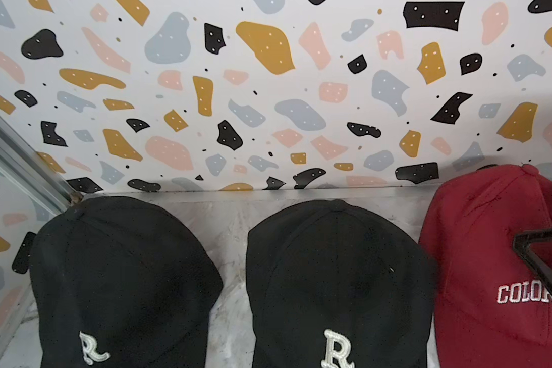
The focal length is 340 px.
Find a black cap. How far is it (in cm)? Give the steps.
Position in the image: (125, 275)
Endpoints: (40, 335), (207, 336)
Size in pixels = √((207 − 40)² + (336 − 335)²) = 167 px
Physical size ≈ 16.1 cm
Depth = focal length × physical size / size in pixels = 340 × 16.1 / 167 = 32.8 cm
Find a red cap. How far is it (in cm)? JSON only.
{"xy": [505, 334], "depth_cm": 29.7}
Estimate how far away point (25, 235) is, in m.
0.475
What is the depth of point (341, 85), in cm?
36.1
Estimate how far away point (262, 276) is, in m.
0.318
